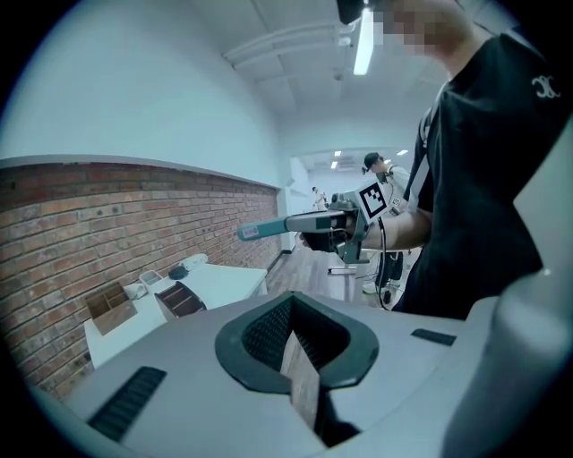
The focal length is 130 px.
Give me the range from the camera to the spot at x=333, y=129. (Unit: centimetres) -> about 224.6 centimetres
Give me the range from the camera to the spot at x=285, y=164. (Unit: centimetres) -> about 259.9 centimetres
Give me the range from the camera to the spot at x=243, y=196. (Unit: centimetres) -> about 156.1 centimetres
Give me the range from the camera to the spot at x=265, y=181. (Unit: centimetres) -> about 189.4 centimetres
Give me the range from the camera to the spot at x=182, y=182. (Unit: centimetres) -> about 77.9 centimetres
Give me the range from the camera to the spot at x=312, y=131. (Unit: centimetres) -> about 236.6 centimetres
